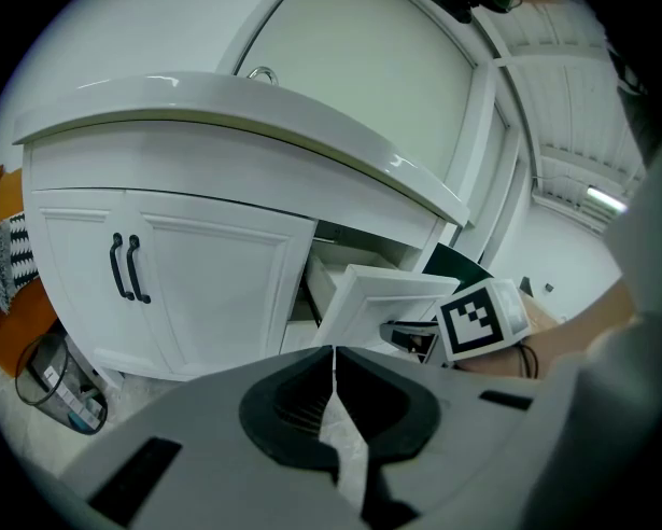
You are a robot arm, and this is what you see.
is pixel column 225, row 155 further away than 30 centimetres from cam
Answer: No.
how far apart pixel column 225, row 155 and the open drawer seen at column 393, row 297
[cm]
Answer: 28.9 centimetres.
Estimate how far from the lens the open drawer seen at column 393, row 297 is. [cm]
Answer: 21.5 centimetres.
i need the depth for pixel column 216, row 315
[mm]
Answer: 263 millimetres.
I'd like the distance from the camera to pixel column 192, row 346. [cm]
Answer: 27.2 centimetres.
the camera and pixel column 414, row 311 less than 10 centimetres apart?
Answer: No.
